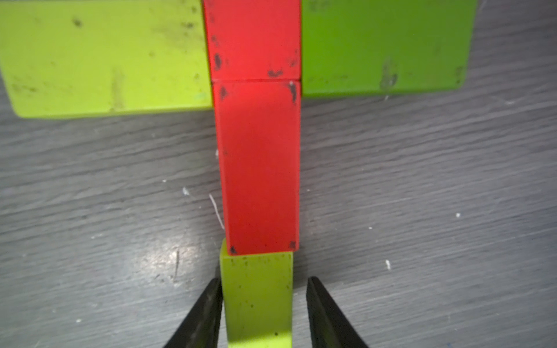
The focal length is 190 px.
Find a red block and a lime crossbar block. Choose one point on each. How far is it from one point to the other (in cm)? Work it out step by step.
Red block: pixel (256, 108), depth: about 6.2 cm
Lime crossbar block: pixel (256, 277), depth: about 7.8 cm
Gap in the image plane: about 5.8 cm
Depth gap = 7.8 - 6.2 = 1.6 cm
Straight-line distance = sqrt(gap in the image plane^2 + depth gap^2) = sqrt(5.8^2 + 1.6^2) = 6.0 cm
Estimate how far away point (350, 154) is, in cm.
8.6
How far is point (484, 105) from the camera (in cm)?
8.6
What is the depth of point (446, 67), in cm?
6.9
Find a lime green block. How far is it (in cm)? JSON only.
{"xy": [93, 57], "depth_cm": 5.9}
